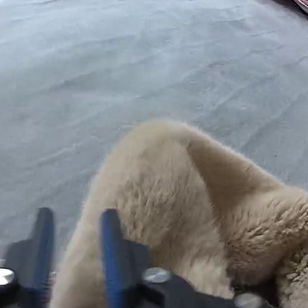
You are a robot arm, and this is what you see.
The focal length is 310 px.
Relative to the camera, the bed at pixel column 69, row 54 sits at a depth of 346 millimetres.
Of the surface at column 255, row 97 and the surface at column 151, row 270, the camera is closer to the surface at column 151, row 270.
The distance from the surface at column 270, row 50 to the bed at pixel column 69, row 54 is 403 millimetres.
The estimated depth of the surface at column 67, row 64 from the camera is 328 millimetres.
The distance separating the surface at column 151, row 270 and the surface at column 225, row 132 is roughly 263 millimetres.
